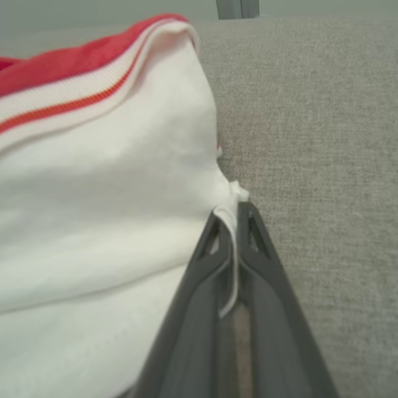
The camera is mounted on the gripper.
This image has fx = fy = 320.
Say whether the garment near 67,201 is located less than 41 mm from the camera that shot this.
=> No
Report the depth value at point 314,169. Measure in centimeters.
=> 11.3 cm
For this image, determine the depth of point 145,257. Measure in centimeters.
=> 9.0 cm
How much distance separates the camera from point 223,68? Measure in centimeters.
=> 17.3 cm
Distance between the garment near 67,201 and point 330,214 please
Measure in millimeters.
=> 79 mm
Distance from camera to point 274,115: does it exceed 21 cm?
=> No
